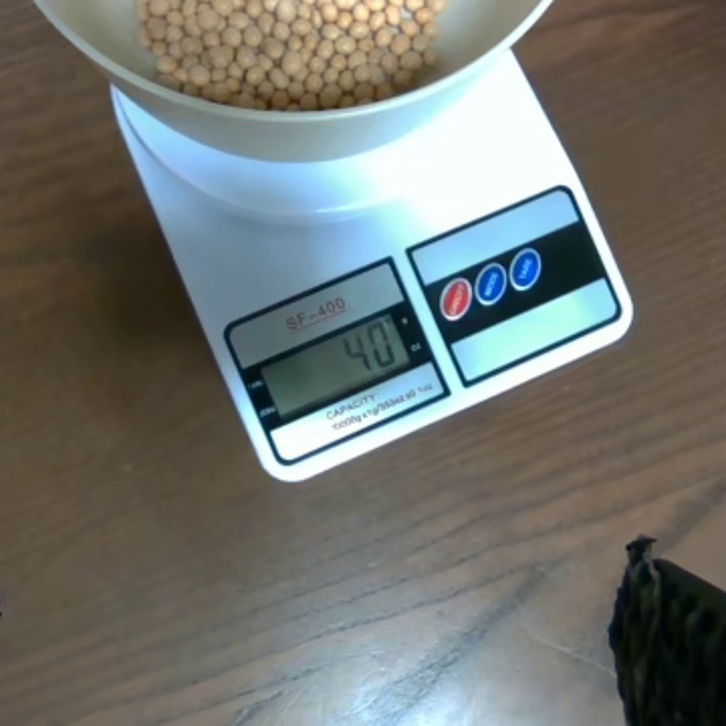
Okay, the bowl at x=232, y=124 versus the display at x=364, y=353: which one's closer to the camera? The bowl
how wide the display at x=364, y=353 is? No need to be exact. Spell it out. Nineteen millimetres
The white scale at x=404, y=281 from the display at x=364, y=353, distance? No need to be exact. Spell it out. Thirty-one millimetres
